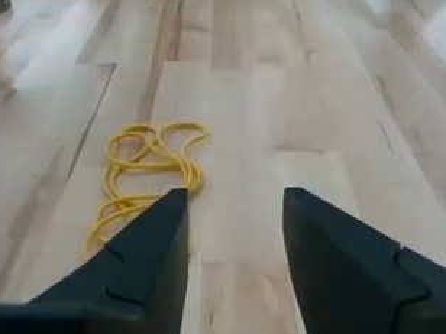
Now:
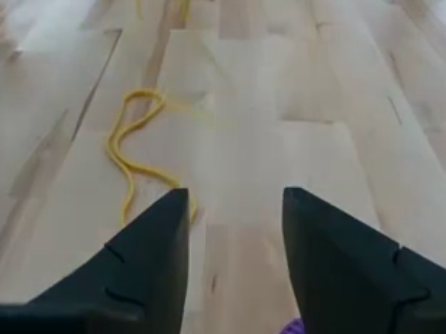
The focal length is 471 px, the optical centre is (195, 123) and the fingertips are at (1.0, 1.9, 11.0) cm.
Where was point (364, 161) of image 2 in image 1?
[357, 190]
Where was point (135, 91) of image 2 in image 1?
[130, 126]
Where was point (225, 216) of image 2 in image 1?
[221, 252]
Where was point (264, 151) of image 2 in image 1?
[258, 183]
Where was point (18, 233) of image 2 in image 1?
[16, 274]
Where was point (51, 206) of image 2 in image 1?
[49, 245]
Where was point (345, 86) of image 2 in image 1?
[336, 113]
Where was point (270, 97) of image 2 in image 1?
[262, 128]
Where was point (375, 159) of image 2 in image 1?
[368, 188]
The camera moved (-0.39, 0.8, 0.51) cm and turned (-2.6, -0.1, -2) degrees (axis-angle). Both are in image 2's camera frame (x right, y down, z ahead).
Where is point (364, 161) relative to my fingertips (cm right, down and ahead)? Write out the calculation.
Match in image 1: (357, 190)
Lens distortion: small
Without the rotation = (357, 190) rotated by (2.6, 0.1, 2) degrees = (355, 174)
Disparity in y = 174 - 161 = 13 px
Pixels from centre = 174 - 123 = 51 px
Depth = (focal length · move down - pixels from centre · move ahead) / disparity = (471 · 0.8 - 51 · 0.51) / 13 = (376.8 - 26.01) / 13 = 350.79 / 13 = 27.0 cm
Right of the camera = (x - centre x) · depth / focal length = (364 - 195) · 27.0 / 471 = 9.7 cm
Down from the camera = (y - centre y) · depth / focal length = (161 - 123) · 27.0 / 471 = 2.2 cm
From the fingertips = (right, down, depth) - fingertips = (9.7, 2.2, 27.0) - (1.0, 1.9, 11.0) = (8.7, 0.3, 16.0) cm
Would the fingertips close on that exact spot? no
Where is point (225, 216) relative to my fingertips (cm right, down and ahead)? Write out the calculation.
Match in image 1: (221, 252)
Lens distortion: small, but the shift is too small to rely on once the turn is undone
Estimated depth ≈ 24.1 cm
Right of the camera = (x - centre x) · depth / focal length = (225 - 195) · 24.1 / 471 = 1.5 cm
Down from the camera = (y - centre y) · depth / focal length = (216 - 123) · 24.1 / 471 = 4.8 cm
From the fingertips = (right, down, depth) - fingertips = (1.5, 4.8, 24.1) - (1.0, 1.9, 11.0) = (0.5, 2.9, 13.1) cm
Would the fingertips close on that exact spot? no
